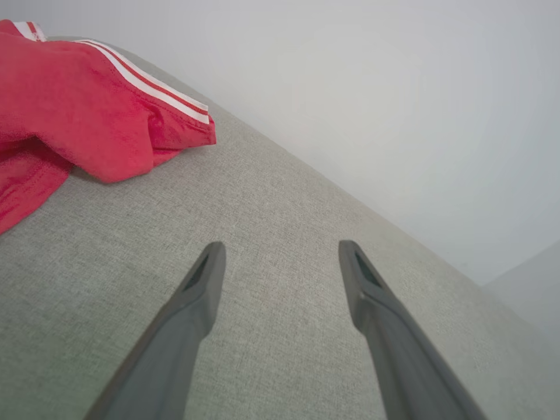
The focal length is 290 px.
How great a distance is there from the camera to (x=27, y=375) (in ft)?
0.457

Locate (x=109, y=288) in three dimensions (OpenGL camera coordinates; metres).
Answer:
(-0.106, -0.049, -0.179)

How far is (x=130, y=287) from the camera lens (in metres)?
0.184

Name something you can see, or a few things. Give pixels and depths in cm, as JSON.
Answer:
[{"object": "shirt", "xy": [18, 99], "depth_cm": 16.0}]

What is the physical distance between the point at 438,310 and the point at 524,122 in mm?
433

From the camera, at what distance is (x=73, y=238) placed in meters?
0.186

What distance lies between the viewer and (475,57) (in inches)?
18.06

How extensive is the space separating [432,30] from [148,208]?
0.505 meters

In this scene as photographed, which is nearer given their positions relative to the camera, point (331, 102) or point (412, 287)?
point (412, 287)

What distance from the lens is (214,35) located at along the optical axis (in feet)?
1.591

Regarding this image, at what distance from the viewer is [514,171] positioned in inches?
22.42

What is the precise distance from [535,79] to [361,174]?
1.122 feet

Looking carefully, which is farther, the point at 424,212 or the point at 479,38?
the point at 424,212

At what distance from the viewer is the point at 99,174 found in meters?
0.203

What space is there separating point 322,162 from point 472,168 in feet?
1.015

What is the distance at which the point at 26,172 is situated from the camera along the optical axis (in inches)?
7.31

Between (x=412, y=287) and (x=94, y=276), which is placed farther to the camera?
(x=412, y=287)

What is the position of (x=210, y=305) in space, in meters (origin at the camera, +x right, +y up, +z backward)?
(-0.021, -0.028, -0.086)
